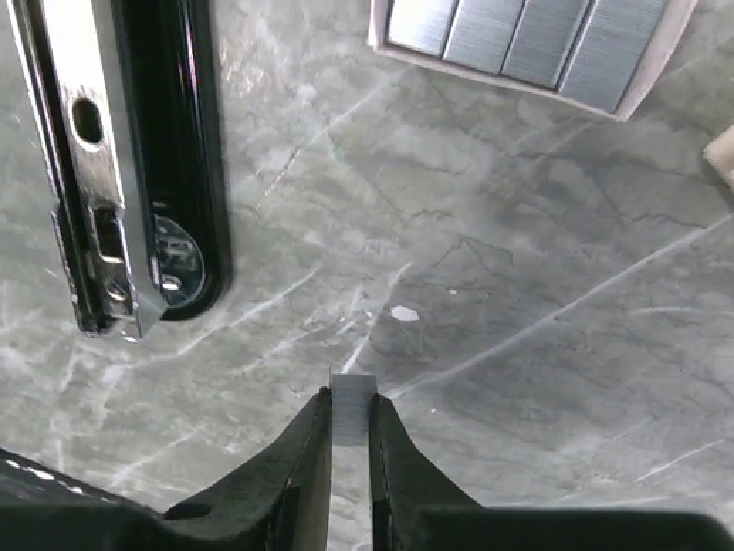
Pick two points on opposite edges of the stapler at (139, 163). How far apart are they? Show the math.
True size ≈ 4.0 cm
Opposite edges: (47, 172), (222, 155)
Size in the image = √((222 - 47)² + (172 - 155)²) = 176 px
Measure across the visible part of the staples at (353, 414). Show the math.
True size ≈ 2.1 cm
Opposite edges: (353, 375), (353, 446)
Size in the image = 446 - 375 = 71 px
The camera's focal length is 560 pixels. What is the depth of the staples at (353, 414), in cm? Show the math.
Depth = focal length · true size / size in the image = 560 · 2.1 / 71 = 16.6 cm
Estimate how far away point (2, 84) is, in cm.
13.4
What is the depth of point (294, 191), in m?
0.144
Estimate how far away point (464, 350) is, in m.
0.169
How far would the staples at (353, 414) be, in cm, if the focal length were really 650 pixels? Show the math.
Depth = focal length · true size / size in the image = 650 · 2.1 / 71 = 19.2 cm
